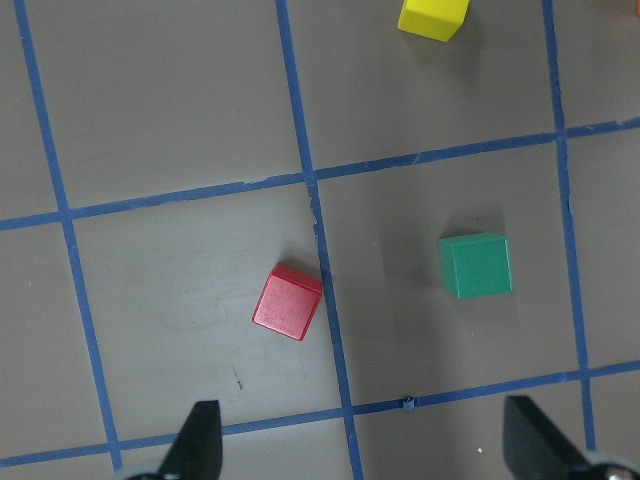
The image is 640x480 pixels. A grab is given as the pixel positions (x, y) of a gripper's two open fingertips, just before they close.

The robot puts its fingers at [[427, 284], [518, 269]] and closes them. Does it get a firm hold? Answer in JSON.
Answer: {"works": true}

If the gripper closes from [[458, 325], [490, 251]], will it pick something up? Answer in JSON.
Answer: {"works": false, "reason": "finger_hits_object"}

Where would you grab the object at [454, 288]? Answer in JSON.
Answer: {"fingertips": [[464, 227], [488, 296]]}

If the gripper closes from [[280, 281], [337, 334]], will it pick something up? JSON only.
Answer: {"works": false, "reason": "finger_hits_object"}

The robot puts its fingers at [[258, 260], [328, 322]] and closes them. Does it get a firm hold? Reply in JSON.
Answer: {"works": true}

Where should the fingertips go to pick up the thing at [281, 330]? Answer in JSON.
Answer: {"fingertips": [[253, 284], [324, 312]]}

